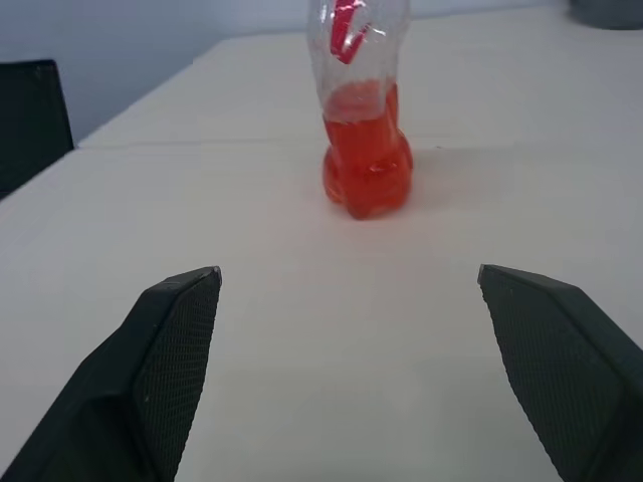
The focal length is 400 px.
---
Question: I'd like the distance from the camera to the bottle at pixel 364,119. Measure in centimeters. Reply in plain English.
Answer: In camera coordinates, the bottle at pixel 364,119 has a depth of 21.5 centimetres.

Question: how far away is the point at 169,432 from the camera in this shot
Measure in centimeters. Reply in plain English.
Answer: From the lens, the point at 169,432 is about 6.7 centimetres away.

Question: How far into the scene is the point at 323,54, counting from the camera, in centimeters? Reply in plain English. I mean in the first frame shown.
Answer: Measured from the camera, the point at 323,54 is 20.3 centimetres away.

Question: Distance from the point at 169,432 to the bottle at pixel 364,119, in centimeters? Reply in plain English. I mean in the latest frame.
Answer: The bottle at pixel 364,119 and the point at 169,432 sit about 18.5 centimetres from each other.

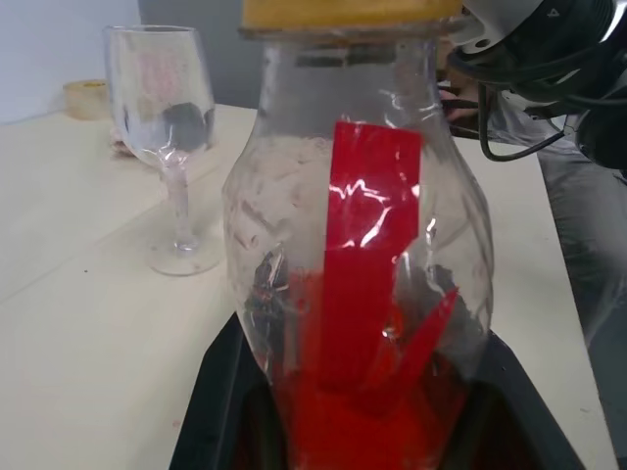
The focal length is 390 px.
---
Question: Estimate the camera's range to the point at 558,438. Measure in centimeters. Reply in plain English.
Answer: The picture puts the point at 558,438 at a depth of 5.8 centimetres.

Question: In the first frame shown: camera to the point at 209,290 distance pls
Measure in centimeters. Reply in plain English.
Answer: From where the picture was taken, the point at 209,290 is about 9.6 centimetres away.

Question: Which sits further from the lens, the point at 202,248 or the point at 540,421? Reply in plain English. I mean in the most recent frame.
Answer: Of the point at 540,421 and the point at 202,248, the more remote from the camera is the point at 202,248.

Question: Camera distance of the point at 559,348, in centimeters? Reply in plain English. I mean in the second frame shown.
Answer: The point at 559,348 sits 25.9 centimetres from the camera.

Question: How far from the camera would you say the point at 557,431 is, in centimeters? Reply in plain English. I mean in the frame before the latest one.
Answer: The estimated depth of the point at 557,431 from the camera is 7.0 centimetres.

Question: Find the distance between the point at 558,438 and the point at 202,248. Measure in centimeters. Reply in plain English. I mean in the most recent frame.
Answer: The estimated distance from the point at 202,248 to the point at 558,438 is 31.8 centimetres.

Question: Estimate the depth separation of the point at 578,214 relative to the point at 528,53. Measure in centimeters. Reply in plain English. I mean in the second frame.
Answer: The depth of the point at 578,214 exceeds that of the point at 528,53 by 64.3 centimetres.

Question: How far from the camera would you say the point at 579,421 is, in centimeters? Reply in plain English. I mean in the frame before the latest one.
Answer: In camera coordinates, the point at 579,421 has a depth of 6.5 centimetres.

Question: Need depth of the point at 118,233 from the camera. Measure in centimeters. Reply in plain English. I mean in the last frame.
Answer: The depth of the point at 118,233 is 36.0 centimetres.

